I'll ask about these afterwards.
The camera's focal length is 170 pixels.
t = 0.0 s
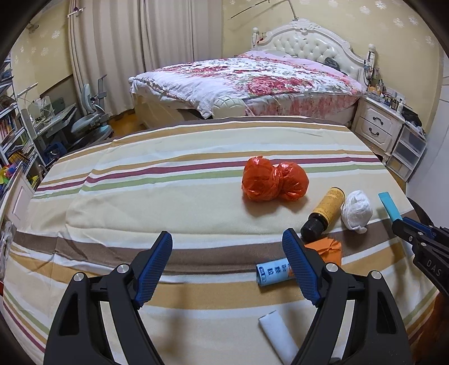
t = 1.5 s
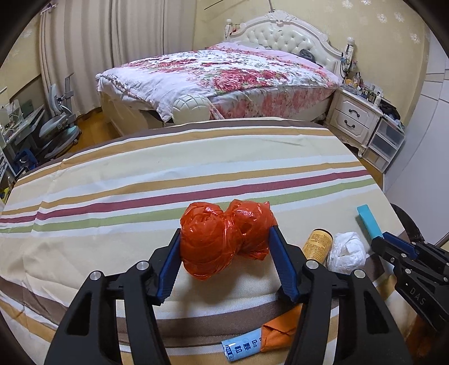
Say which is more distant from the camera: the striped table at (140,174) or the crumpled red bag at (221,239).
striped table
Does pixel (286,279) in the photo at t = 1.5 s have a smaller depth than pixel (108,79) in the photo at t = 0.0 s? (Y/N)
Y
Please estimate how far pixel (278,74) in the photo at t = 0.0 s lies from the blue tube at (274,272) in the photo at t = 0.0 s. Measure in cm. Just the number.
101.1
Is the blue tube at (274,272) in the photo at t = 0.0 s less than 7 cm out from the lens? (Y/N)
N
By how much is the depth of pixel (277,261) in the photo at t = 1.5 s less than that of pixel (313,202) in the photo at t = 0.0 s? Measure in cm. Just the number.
9.2
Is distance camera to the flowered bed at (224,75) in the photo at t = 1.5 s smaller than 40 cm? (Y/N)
N
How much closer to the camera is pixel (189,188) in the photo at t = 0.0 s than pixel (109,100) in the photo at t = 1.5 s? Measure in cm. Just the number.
94.5
